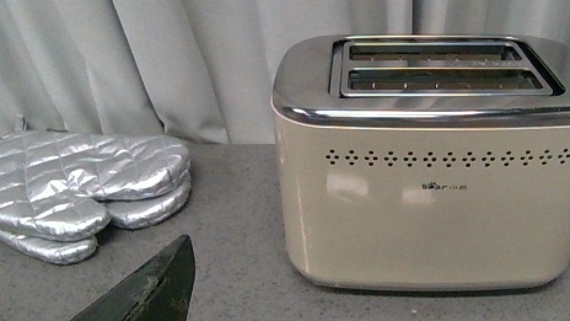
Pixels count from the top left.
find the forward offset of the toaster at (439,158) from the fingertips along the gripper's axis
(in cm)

The toaster at (439,158) is 20.9 centimeters ahead.

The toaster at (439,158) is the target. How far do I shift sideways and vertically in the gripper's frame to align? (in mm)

Go 55 millimeters right and 111 millimeters down.

